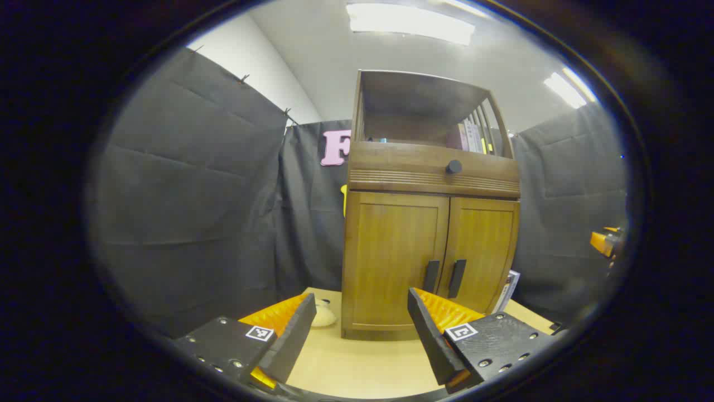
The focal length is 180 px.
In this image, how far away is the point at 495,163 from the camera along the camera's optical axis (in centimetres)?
33.0

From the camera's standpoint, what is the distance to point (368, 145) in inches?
15.92

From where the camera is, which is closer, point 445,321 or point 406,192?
point 445,321

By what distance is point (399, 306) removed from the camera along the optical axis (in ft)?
1.174

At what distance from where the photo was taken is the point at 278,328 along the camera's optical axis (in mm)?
69

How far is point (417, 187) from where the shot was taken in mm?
373

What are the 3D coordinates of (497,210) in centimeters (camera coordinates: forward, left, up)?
(32.2, -33.0, -1.4)

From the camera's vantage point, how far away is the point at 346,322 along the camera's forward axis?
0.374 meters

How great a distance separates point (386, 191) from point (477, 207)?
21.8 cm

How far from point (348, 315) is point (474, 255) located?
1.146 feet

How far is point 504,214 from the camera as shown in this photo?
1.039 feet

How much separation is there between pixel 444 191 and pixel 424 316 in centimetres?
33.7

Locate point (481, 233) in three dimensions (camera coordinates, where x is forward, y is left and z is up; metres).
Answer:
(0.328, -0.285, -0.073)

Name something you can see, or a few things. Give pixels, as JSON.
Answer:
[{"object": "wooden shoe cabinet", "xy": [429, 223]}, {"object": "round black knob", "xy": [453, 166]}]

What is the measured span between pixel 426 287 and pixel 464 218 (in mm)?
196

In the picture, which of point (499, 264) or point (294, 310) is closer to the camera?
point (294, 310)

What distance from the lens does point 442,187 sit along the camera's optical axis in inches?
14.17

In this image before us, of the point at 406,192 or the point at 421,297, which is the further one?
the point at 406,192
